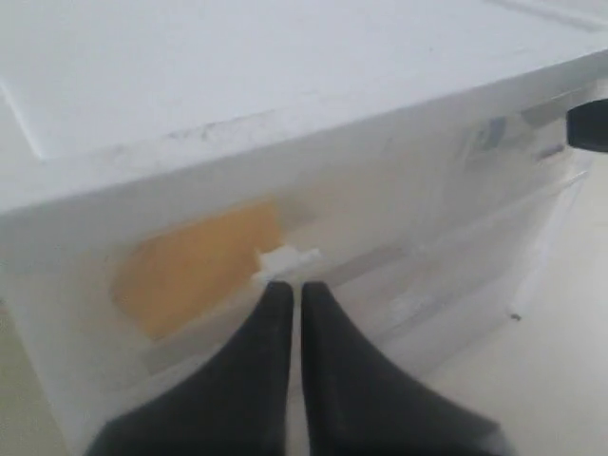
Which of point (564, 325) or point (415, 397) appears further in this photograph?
point (564, 325)

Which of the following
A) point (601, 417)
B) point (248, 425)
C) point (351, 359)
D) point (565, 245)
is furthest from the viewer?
point (565, 245)

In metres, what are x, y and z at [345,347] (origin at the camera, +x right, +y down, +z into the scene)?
(0.008, 0.025, 0.084)

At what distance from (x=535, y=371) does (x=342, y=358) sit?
0.359m

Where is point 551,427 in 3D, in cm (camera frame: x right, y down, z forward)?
(17.7, 15.7, 33.5)

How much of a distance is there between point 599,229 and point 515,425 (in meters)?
0.300

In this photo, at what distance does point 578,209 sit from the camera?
1.854 feet

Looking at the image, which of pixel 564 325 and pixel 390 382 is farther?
pixel 564 325

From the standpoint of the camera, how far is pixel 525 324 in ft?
1.360

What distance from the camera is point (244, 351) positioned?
3.37 inches

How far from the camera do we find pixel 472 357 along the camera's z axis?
0.383m

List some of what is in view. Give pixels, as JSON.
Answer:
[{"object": "white tab handle", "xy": [286, 259]}, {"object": "bottle", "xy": [489, 138]}, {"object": "yellow sponge", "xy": [200, 267]}]

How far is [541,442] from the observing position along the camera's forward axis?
327mm

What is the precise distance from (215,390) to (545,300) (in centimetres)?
44.8

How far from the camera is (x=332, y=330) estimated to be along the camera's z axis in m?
0.090

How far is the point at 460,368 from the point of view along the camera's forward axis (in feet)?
1.229

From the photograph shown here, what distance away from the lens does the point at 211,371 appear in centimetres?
7.3

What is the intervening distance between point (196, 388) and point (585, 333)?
43.6 centimetres
